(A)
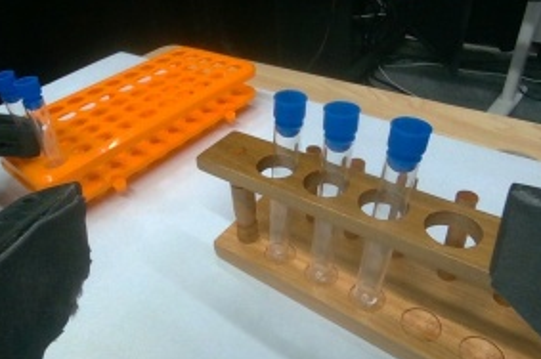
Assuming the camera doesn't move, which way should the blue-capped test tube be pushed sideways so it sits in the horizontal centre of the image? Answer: Left.
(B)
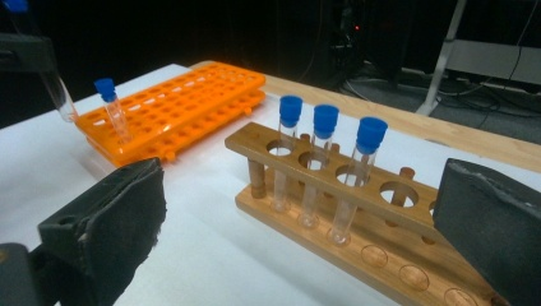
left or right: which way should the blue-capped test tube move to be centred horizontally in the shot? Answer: Left.
